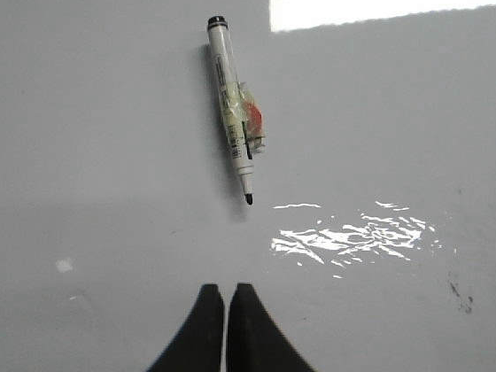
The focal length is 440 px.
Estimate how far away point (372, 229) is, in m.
0.323
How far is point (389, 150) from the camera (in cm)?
32.7
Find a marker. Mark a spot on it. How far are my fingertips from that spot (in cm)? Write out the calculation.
Where the fingertips would meet: pixel (225, 315), depth ≈ 11.6 cm
Marker: pixel (235, 118), depth ≈ 30.5 cm
Ahead = object depth − fingertip depth = 30.5 − 11.6 = 18.9 cm
Right of the fingertips ≈ 0.6 cm
Down from the fingertips ≈ -8.4 cm
Distance = √(ahead² + right² + down²) = √(18.9² + 0.6² + (-8.4)²) = 20.7 cm
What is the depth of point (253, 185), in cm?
32.7
